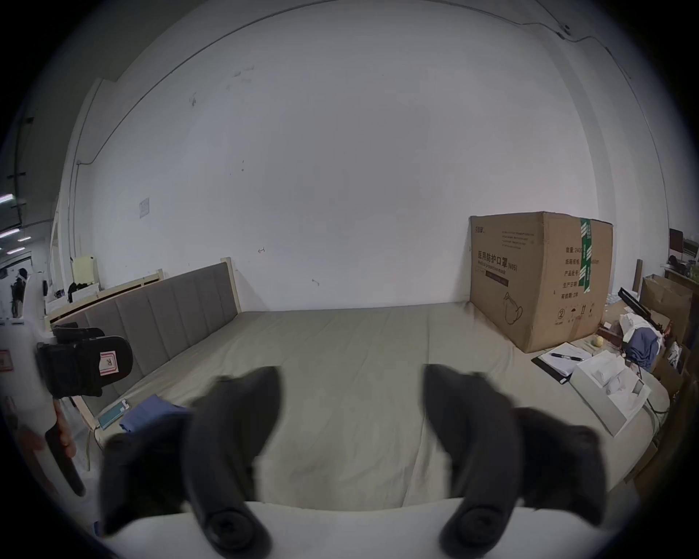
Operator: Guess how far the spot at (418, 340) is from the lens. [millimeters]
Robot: Maybe 764 mm.
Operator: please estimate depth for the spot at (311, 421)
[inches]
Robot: 17.0 in from the camera.
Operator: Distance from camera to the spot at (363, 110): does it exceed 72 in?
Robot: nope
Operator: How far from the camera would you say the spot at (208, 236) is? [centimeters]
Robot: About 122.0 cm from the camera.
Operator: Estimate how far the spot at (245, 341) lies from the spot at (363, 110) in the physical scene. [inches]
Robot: Looks like 55.0 in.
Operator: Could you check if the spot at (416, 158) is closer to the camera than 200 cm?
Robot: yep
